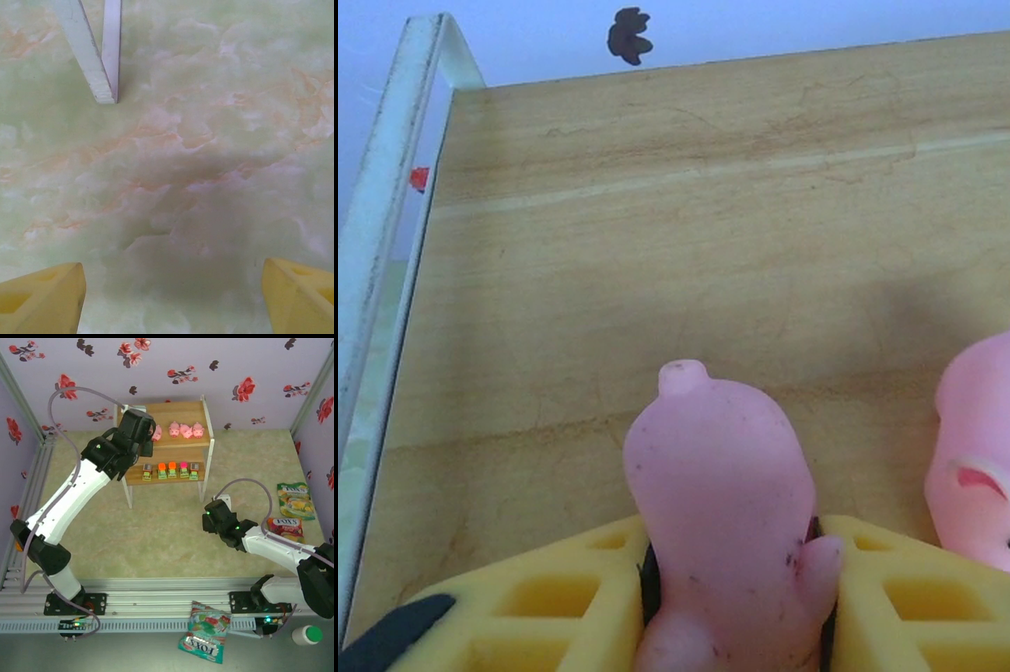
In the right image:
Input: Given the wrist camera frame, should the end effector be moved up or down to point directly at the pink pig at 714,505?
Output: Up.
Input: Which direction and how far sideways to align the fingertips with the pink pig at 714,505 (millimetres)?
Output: Left 4 millimeters.
